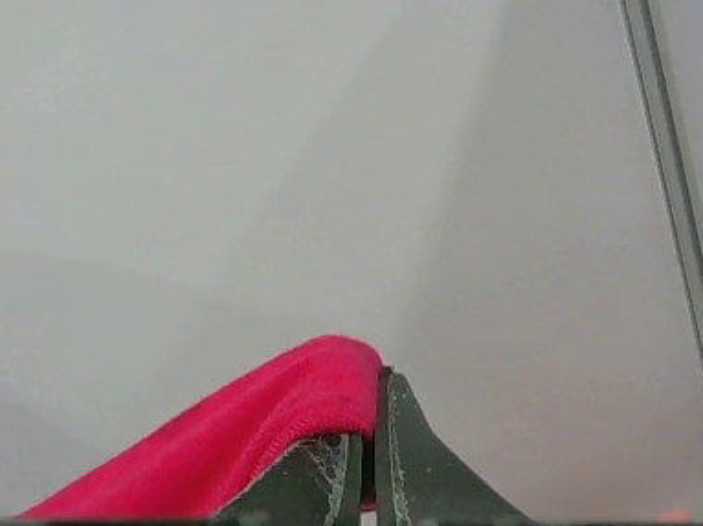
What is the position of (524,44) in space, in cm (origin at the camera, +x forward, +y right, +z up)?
(76.7, 18.5, 23.3)

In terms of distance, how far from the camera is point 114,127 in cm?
81.4

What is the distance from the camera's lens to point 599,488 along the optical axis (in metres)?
0.907

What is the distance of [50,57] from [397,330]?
49.3 centimetres

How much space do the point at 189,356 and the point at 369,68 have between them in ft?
1.328

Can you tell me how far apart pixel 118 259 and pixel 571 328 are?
0.545m

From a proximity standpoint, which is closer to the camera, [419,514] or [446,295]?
[419,514]

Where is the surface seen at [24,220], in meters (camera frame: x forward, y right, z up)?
(0.849, -0.379, 0.048)

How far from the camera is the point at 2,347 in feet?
2.937

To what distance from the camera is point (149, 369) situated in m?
0.894

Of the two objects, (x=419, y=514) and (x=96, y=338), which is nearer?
(x=419, y=514)

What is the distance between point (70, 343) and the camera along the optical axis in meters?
0.889

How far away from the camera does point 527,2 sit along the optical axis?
2.478 ft

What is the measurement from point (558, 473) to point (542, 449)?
42mm

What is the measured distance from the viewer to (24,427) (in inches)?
36.43

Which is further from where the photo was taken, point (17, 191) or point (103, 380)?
point (103, 380)

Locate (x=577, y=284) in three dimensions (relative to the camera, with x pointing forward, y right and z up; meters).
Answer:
(0.834, 0.266, -0.026)

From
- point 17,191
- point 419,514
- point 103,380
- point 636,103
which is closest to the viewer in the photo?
point 419,514

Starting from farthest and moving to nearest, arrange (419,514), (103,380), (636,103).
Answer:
(103,380) → (636,103) → (419,514)

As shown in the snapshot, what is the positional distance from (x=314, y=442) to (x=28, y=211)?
2.733ft

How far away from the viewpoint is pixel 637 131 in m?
0.783

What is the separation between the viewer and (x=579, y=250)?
32.42 inches

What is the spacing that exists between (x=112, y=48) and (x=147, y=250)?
22.6cm
